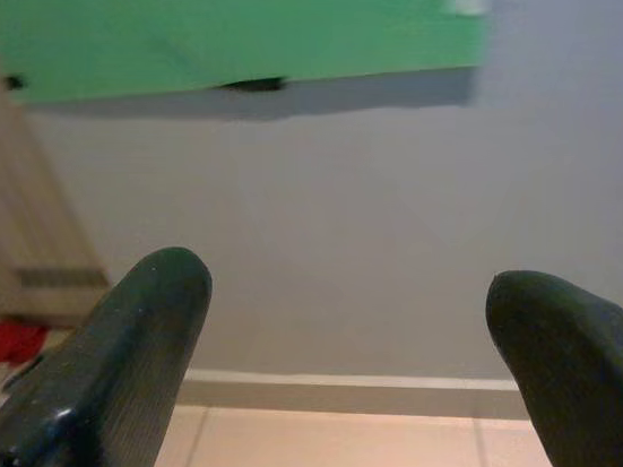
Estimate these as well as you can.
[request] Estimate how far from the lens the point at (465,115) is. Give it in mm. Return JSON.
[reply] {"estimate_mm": 541}
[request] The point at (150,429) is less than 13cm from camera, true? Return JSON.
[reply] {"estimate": true}
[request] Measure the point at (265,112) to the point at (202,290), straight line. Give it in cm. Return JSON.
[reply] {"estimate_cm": 50.3}
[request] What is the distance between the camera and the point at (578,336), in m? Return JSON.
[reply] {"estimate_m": 0.073}
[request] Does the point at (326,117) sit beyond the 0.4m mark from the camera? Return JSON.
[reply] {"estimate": true}
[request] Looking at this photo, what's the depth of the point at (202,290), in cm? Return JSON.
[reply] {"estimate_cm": 9.5}
